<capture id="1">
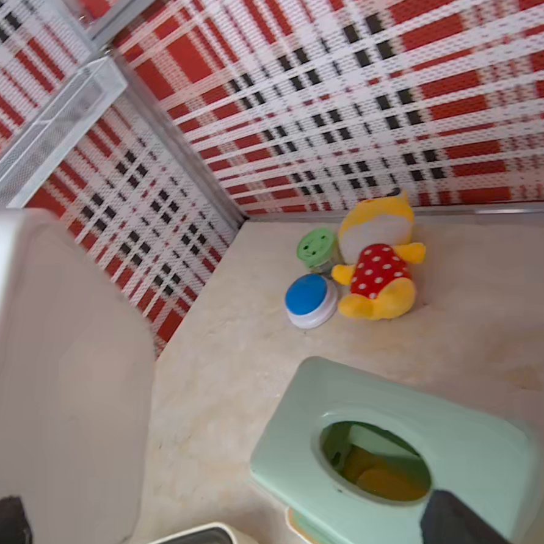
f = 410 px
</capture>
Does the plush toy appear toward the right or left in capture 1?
right
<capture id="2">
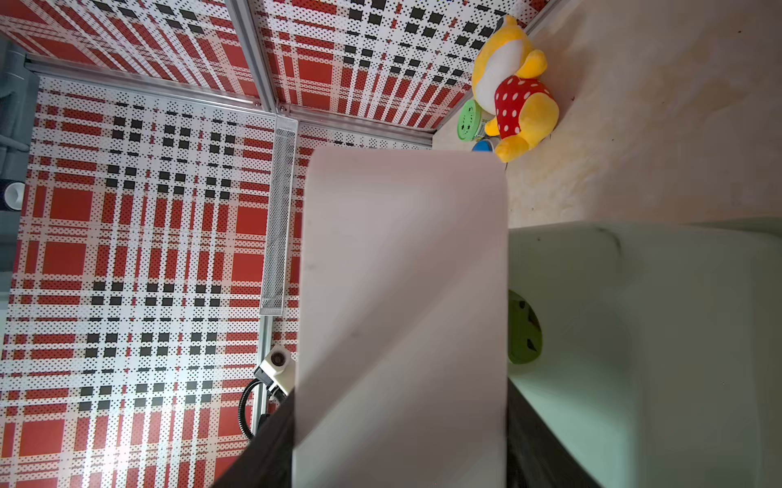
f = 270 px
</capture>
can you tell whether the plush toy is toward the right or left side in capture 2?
right
